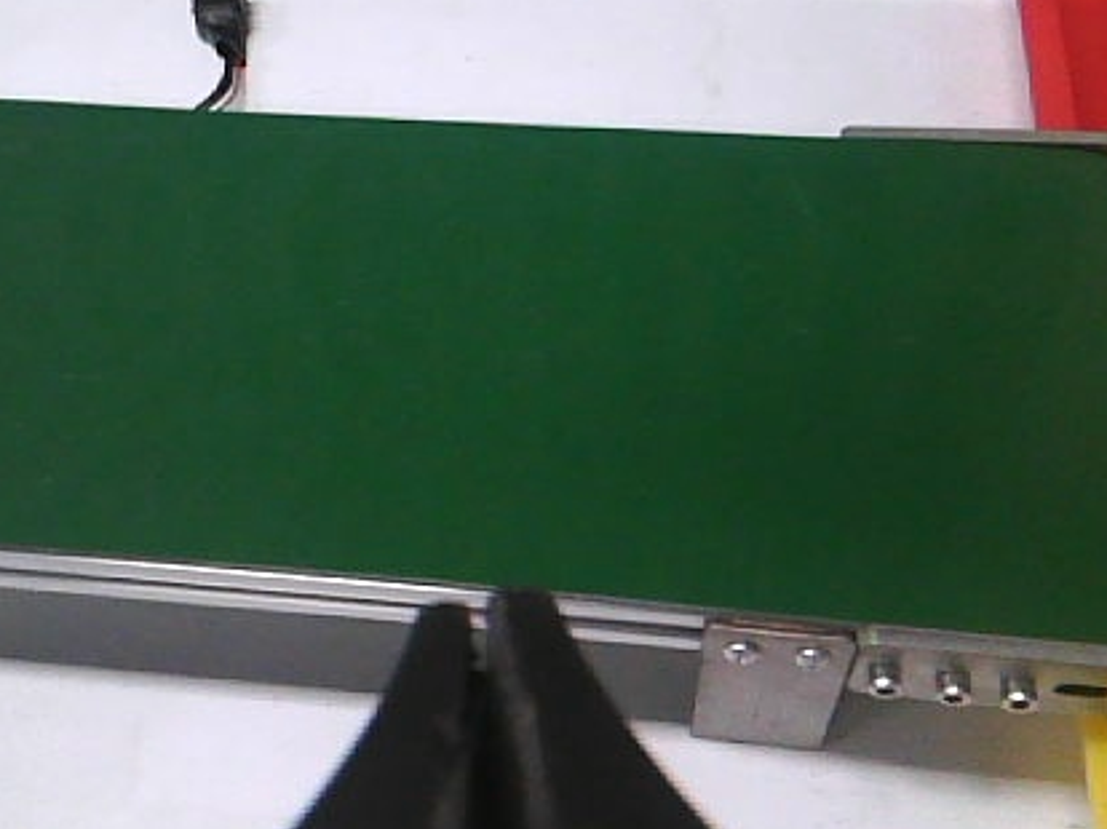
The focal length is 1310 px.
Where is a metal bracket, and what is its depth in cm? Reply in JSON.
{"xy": [768, 691], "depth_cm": 31.5}
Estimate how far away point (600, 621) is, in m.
0.302
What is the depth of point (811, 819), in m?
0.334
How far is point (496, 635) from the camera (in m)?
0.104
